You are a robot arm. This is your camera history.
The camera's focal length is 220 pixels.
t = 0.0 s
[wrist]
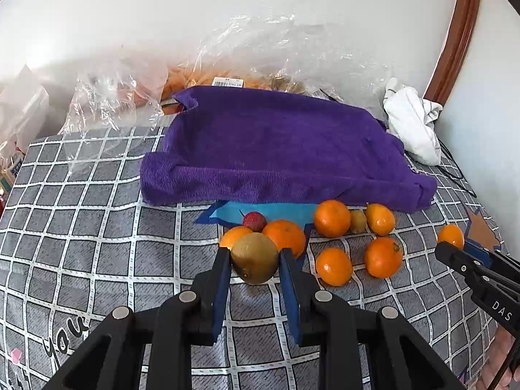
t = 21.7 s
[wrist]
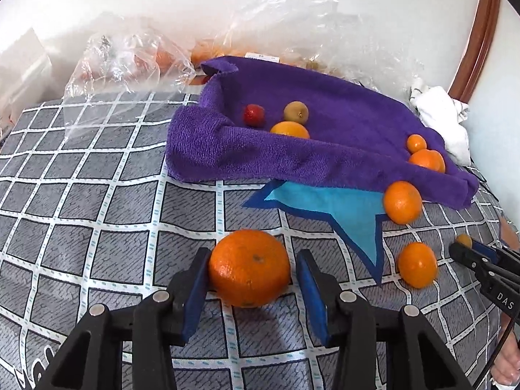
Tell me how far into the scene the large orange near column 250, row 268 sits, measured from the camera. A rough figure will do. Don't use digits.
Four inches.
